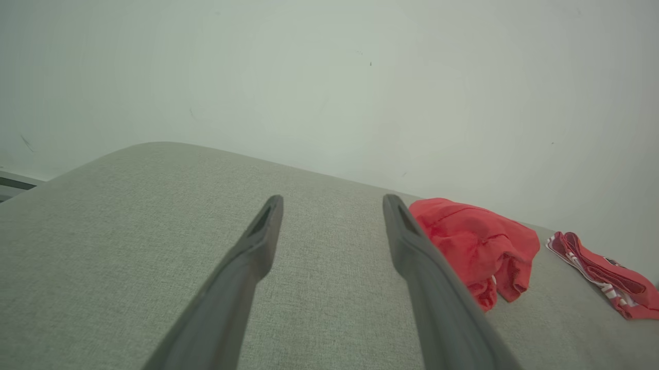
[request] Assess if the spot at pixel (545, 308) is at a larger distance from the camera than the spot at pixel (95, 234).
[reply] Yep.
[request] Assess if the spot at pixel (252, 255) is at a larger distance from the camera than the spot at pixel (597, 92).
[reply] Nope.
[request] Assess if the spot at pixel (442, 187) is at a larger distance from the camera than the spot at pixel (200, 67).
[reply] Yep.
